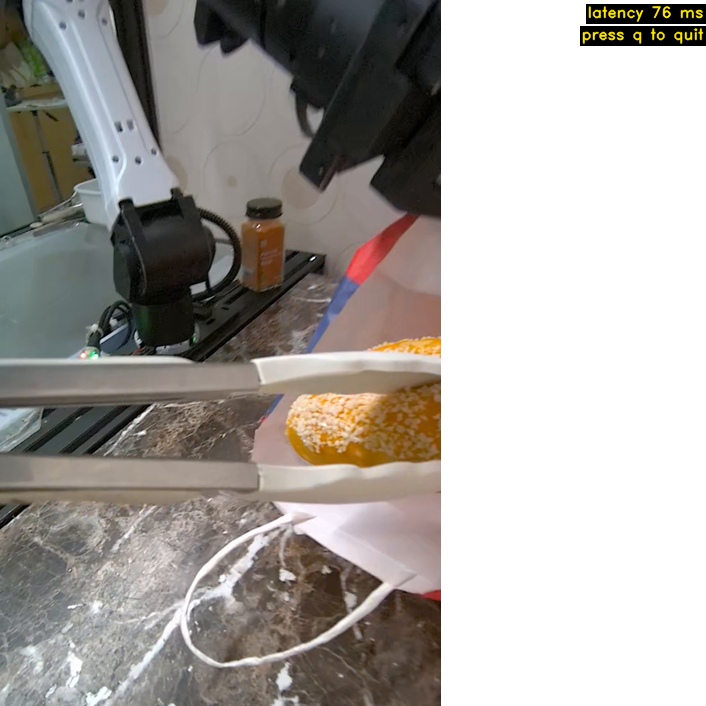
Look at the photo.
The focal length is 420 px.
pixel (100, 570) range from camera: 26 cm.
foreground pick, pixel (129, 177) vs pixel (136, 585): Pixel (136, 585).
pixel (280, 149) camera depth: 66 cm.
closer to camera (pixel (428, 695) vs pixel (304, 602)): Pixel (428, 695).
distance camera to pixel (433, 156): 18 cm.
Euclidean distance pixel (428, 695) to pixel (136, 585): 17 cm.
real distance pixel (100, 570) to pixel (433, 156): 28 cm.
